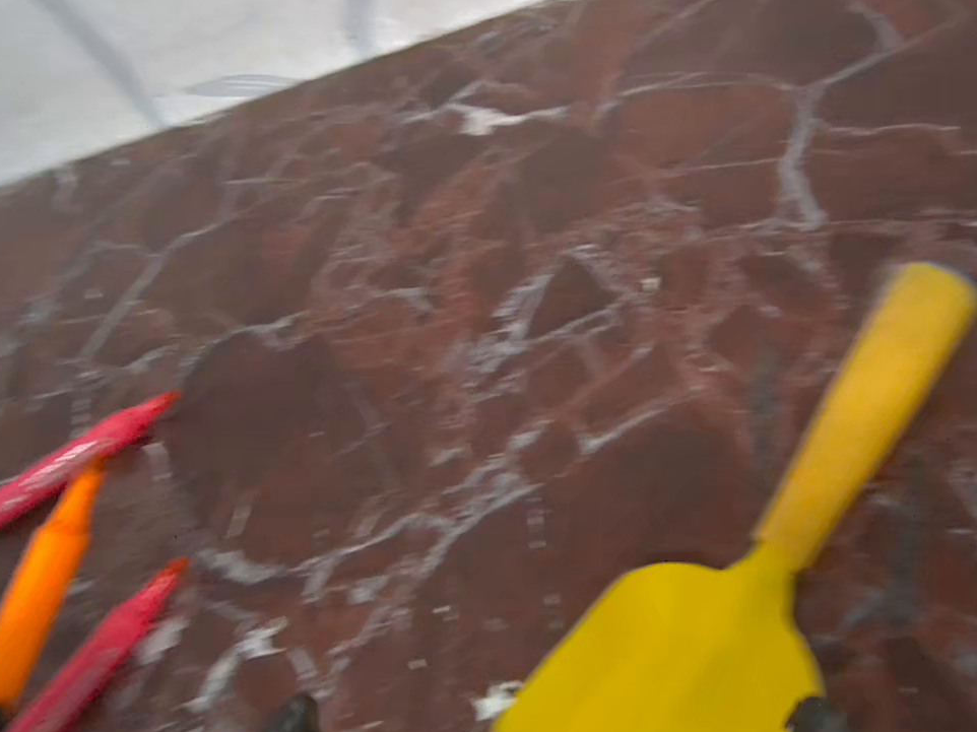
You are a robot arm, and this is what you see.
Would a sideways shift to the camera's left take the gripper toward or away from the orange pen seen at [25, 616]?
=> toward
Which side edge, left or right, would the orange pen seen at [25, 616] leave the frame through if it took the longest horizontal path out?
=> right
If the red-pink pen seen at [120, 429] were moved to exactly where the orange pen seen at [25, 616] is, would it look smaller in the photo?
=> no
